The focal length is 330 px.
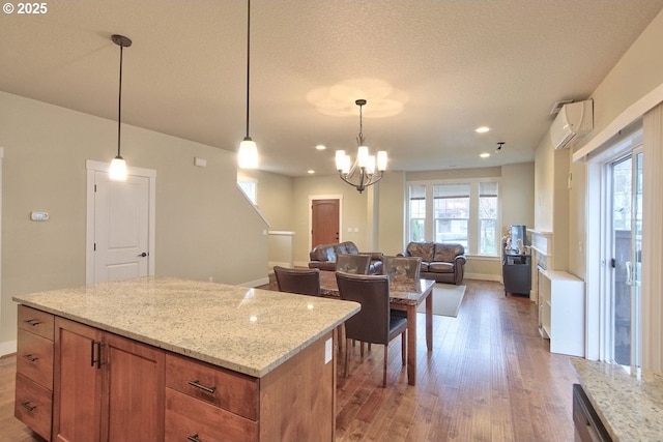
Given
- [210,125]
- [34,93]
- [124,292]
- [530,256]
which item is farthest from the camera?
[530,256]

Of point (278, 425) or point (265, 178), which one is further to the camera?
point (265, 178)

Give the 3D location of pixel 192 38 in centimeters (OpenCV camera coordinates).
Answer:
(-93, -122, 222)

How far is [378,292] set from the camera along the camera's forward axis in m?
2.66

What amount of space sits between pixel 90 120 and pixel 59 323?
3.07 meters

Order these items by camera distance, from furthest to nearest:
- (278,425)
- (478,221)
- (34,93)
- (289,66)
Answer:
1. (478,221)
2. (34,93)
3. (289,66)
4. (278,425)

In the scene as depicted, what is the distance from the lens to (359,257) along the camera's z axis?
13.2ft

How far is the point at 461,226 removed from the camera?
792cm

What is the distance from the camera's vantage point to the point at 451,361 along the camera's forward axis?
10.6 ft

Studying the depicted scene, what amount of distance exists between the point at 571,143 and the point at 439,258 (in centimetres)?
434

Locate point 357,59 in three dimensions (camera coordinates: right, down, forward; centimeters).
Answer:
(20, -120, 245)

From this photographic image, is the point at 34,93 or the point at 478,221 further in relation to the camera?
the point at 478,221

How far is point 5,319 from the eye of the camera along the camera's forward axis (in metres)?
3.29

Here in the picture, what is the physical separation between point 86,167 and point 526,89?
472cm

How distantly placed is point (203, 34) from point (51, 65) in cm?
146

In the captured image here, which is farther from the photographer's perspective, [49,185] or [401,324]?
[49,185]

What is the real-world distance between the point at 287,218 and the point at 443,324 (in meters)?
6.13

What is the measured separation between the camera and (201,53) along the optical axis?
2.42m

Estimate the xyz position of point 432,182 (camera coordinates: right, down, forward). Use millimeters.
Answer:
(2480, -941, 8133)

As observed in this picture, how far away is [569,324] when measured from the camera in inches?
131

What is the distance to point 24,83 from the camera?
2.97 m

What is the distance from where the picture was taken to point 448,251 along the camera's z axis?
7.47 m

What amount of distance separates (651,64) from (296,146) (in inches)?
170
